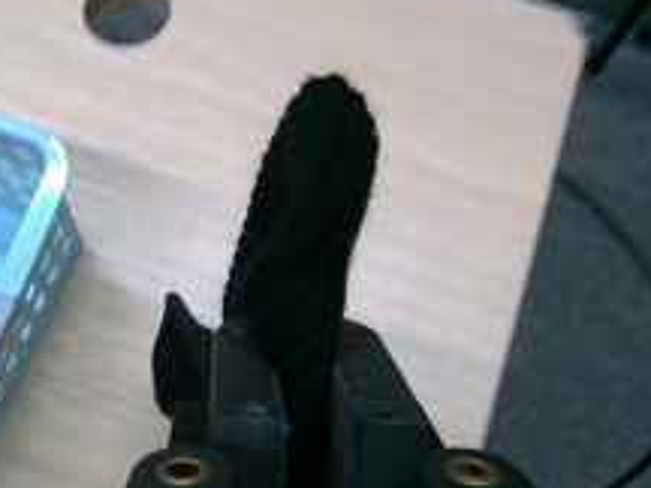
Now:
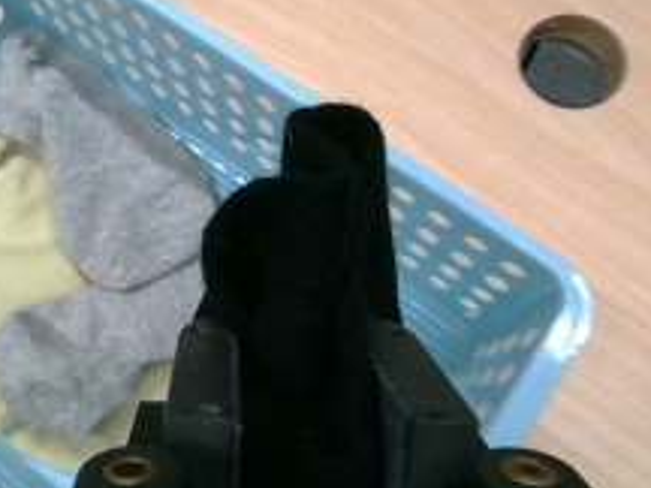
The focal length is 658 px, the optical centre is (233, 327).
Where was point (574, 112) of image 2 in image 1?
[134, 48]
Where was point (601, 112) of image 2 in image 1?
[156, 44]
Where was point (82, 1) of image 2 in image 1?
out of view
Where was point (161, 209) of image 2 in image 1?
out of view
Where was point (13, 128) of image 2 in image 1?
out of view
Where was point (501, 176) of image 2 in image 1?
[85, 109]
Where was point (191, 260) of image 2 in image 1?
out of view
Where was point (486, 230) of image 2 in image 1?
out of view
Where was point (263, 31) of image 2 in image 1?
out of view
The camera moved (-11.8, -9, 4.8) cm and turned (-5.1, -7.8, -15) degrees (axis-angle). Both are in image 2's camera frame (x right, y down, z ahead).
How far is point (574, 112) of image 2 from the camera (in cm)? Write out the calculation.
In image 1: (134, 48)
Lens distortion: small
Without the rotation = (134, 48) rotated by (5.1, 7.8, 15) degrees = (307, -27)
Disparity in x = 307 − 574 = -267 px
Pixels from centre = 307 − 233 = 74 px
Depth = (focal length × move right − pixels from centre × move ahead) ÷ disparity = (658 × (-11.8) − 74 × 4.8) ÷ (-267) = (-7764.4 − 355.2) ÷ (-267) = -8119.6 ÷ (-267) = 30.4 cm
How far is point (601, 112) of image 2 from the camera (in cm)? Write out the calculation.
In image 1: (156, 44)
Lens distortion: small
Without the rotation = (156, 44) rotated by (5.1, 7.8, 15) degrees = (331, -27)
Disparity in x = 331 − 601 = -270 px
Pixels from centre = 331 − 233 = 98 px
Depth = (focal length × move right − pixels from centre × move ahead) ÷ disparity = (658 × (-11.8) − 98 × 4.8) ÷ (-270) = (-7764.4 − 470.4) ÷ (-270) = -8234.8 ÷ (-270) = 30.5 cm
